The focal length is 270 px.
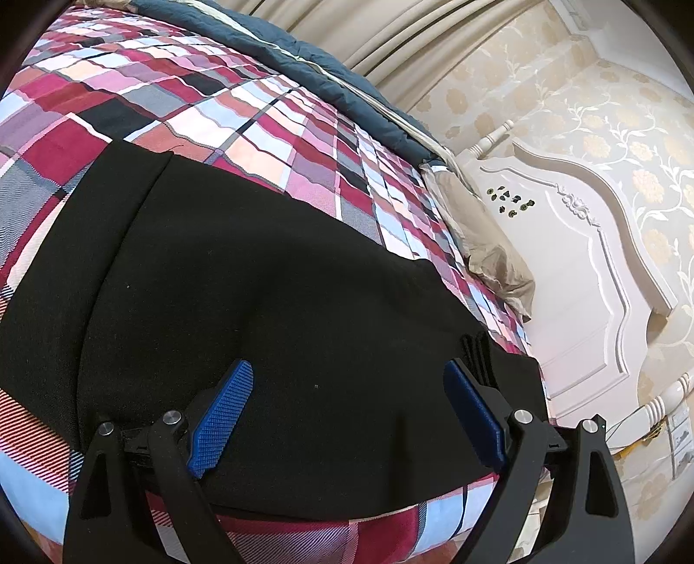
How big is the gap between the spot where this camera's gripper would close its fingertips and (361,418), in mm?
35

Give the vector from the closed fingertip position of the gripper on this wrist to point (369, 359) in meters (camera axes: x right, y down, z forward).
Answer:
(0.014, 0.007, 0.026)

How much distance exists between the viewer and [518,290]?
2.178 ft

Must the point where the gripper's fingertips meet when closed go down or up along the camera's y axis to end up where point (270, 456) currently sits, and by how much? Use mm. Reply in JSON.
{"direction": "down", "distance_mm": 35}

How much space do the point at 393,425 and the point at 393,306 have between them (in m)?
0.091

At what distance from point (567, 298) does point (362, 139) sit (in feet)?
2.633

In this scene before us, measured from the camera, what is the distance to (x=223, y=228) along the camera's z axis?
12.7 cm

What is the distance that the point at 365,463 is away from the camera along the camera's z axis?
115 millimetres

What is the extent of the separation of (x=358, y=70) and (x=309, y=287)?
1.585 m

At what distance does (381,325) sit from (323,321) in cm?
4.8

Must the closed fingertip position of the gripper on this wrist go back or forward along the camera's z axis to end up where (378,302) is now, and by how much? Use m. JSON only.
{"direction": "forward", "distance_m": 0.060}

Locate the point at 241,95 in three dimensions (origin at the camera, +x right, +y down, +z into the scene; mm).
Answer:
(-157, -287, 292)

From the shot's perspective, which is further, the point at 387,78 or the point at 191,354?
the point at 387,78

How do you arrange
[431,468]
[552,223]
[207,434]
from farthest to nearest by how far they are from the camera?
[552,223]
[431,468]
[207,434]

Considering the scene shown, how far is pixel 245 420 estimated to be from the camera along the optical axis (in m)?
0.096

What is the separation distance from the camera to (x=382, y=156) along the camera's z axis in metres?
0.681

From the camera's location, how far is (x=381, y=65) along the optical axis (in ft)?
3.613

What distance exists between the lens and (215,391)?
8.0 cm

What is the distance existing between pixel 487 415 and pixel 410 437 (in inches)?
3.43

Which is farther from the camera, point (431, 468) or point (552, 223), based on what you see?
point (552, 223)

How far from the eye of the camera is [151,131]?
0.457 feet

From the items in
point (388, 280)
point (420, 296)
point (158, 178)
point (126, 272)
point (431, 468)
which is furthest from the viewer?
point (420, 296)

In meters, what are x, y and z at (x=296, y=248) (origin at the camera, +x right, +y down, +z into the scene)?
(-0.030, -0.024, 0.153)

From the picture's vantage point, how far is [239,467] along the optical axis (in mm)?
81

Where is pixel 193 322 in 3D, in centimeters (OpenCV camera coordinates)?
(-6.6, 1.4, 10.0)

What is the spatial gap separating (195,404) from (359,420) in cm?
8.7

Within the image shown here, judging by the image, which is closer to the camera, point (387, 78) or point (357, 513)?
point (357, 513)
